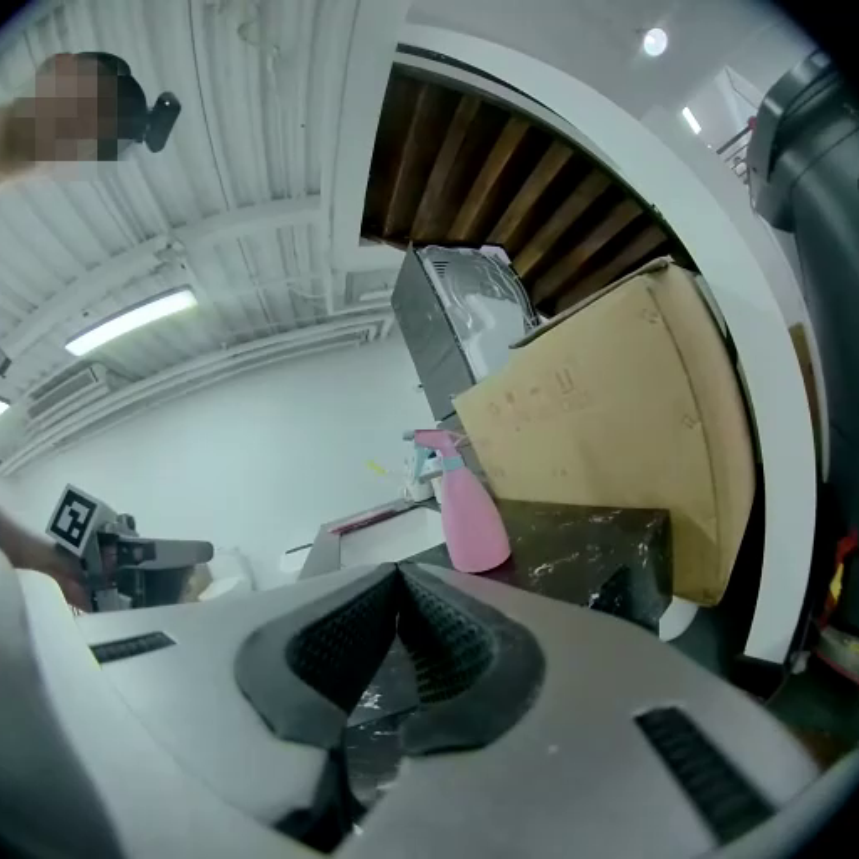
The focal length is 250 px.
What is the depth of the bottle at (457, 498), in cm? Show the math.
Real size: about 6.3 cm
Opposite edges: (440, 504), (487, 490)
Size in the image = sqrt((487 - 440)^2 + (504 - 490)^2) = 49 px
Depth = focal length * real size / size in the image = 250 * 6.3 / 49 = 32.1 cm
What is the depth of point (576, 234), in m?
1.366
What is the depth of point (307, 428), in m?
2.702
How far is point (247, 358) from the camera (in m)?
2.330
